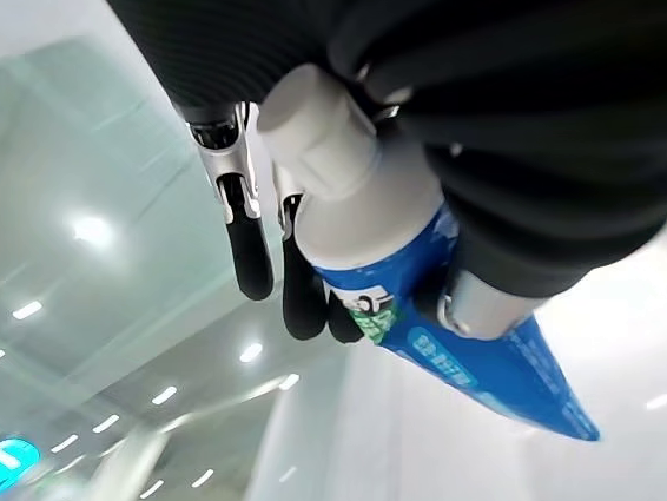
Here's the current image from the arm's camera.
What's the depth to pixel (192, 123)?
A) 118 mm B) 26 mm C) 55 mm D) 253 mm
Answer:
A
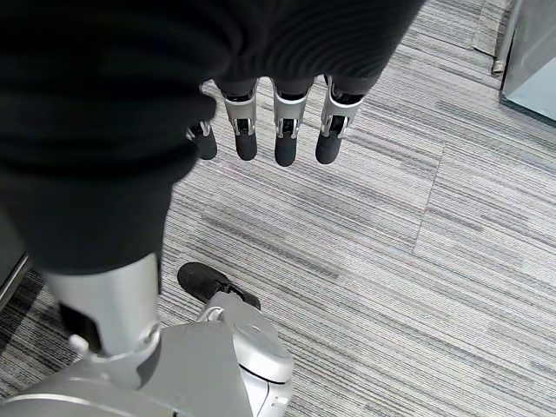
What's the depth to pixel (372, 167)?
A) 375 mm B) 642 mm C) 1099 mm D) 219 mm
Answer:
B
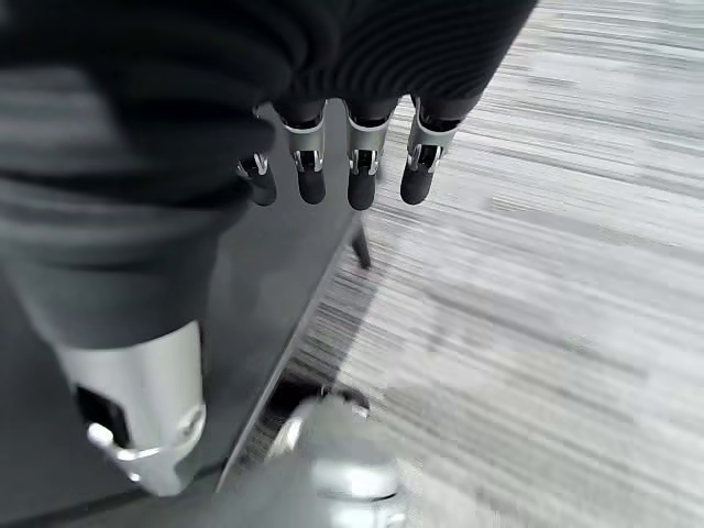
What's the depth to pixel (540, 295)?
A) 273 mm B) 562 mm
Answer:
B
